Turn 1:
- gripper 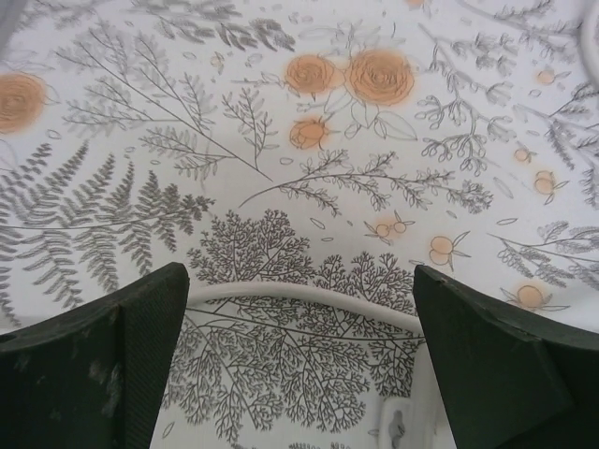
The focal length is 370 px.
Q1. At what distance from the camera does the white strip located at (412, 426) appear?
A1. Estimated at 163 mm.

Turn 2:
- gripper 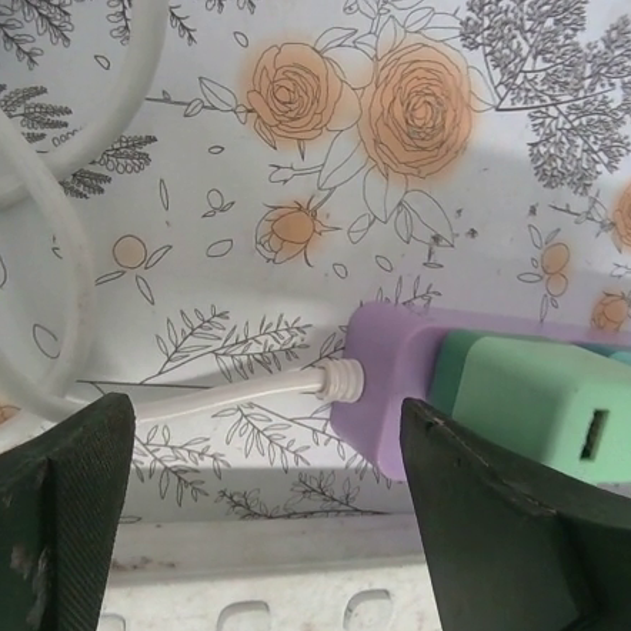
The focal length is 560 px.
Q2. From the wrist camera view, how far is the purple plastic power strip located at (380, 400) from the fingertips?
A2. Approximately 35 mm.

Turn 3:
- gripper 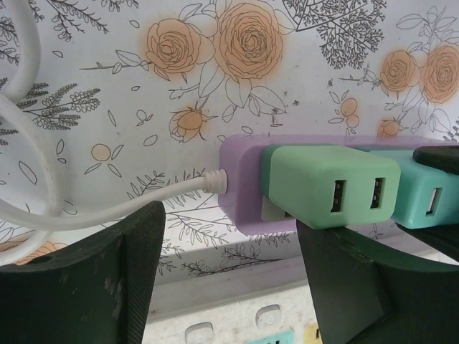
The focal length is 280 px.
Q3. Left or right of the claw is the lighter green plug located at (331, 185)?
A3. Right.

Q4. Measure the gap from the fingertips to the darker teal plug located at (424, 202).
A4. About 87 mm straight-line.

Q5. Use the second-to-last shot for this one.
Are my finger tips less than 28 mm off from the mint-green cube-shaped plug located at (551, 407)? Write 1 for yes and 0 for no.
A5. 0

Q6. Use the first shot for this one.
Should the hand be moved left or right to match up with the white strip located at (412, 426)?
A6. For the white strip located at (412, 426), it's right.

